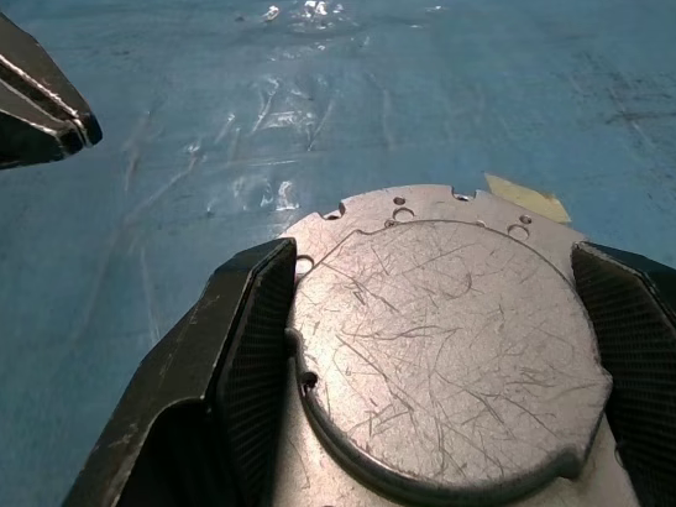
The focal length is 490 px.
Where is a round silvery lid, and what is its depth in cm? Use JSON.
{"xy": [455, 383], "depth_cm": 8.0}
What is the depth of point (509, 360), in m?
0.083
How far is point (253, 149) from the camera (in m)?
0.205
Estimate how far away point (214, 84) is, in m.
0.242
